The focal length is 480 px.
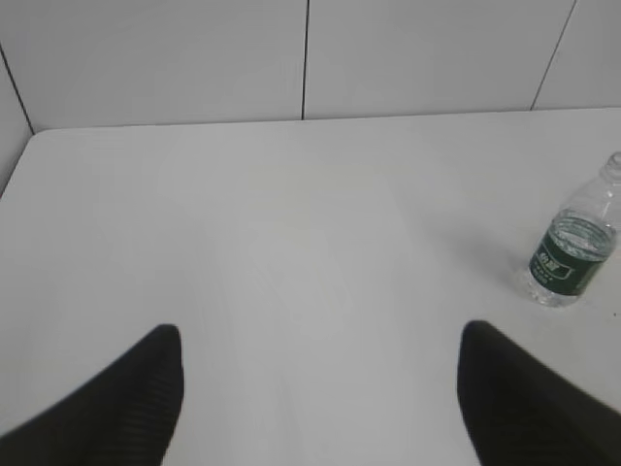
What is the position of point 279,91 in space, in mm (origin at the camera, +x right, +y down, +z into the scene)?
(-46, -187, 712)

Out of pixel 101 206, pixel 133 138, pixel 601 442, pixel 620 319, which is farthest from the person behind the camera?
pixel 133 138

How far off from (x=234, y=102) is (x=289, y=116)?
0.087 meters

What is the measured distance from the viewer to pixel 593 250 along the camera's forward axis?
1.439 ft

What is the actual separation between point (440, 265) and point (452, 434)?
188 millimetres

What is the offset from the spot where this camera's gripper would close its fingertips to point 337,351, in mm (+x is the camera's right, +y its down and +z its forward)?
(22, 89, 322)

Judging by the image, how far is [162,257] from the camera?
1.701 feet

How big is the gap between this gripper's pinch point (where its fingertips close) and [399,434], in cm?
31.1

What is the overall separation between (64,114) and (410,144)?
500 millimetres

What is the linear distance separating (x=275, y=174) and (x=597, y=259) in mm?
381

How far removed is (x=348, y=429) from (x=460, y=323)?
158mm

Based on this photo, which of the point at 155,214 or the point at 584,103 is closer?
the point at 155,214

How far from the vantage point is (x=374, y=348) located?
0.448 m

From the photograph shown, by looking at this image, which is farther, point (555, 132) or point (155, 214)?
point (555, 132)

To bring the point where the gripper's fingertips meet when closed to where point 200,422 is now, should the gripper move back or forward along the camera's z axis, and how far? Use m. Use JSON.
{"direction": "forward", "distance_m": 0.269}

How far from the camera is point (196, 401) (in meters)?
0.402

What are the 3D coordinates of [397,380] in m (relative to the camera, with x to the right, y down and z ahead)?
(0.077, 0.144, 0.425)

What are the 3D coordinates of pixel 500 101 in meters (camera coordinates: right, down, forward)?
(0.311, -0.190, 0.788)

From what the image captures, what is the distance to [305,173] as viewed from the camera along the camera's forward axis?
0.645 metres

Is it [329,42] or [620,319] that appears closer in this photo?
[620,319]

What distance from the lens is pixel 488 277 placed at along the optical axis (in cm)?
52.0

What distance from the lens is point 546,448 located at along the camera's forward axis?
0.079 m

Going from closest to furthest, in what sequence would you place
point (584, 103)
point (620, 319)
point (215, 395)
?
1. point (215, 395)
2. point (620, 319)
3. point (584, 103)

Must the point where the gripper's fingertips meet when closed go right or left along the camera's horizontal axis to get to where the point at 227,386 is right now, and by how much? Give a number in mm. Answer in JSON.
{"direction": "left", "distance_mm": 74}

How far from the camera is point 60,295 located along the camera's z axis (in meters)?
0.476

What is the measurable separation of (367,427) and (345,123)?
1.563ft

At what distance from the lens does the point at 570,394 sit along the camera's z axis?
0.084 m
